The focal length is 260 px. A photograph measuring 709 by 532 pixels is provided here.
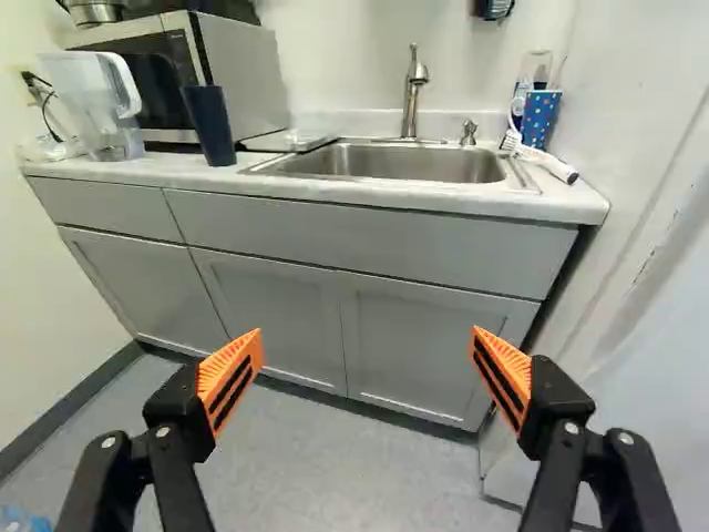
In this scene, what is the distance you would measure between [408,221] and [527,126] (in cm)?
53.9

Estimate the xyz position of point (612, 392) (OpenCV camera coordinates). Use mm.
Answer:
(420, 196, 440)

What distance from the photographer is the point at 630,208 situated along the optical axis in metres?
0.365

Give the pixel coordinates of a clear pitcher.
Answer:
[103,105]

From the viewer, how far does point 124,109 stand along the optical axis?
0.678 m

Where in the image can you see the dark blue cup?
(209, 123)

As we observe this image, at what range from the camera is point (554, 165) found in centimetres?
54.2

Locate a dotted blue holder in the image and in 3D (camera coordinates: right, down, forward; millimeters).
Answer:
(540, 119), at (481, -433, 715)

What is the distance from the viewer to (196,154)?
2.587ft

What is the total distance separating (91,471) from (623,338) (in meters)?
0.554

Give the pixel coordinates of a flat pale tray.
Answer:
[296, 142]

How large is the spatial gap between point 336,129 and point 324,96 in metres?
0.121

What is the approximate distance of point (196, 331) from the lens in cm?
104.1

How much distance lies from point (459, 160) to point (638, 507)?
915 mm

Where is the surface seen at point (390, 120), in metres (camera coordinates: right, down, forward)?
(0.096, -0.573, 0.964)

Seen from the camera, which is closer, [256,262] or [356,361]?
[256,262]

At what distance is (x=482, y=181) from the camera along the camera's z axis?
0.784m

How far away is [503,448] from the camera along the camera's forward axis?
71.2 centimetres

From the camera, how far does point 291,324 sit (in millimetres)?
828

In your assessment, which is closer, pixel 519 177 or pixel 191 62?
pixel 519 177

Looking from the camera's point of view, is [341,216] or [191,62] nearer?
[341,216]

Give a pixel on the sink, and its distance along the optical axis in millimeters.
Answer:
(387, 164), 917 millimeters

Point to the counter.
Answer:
(444, 198)
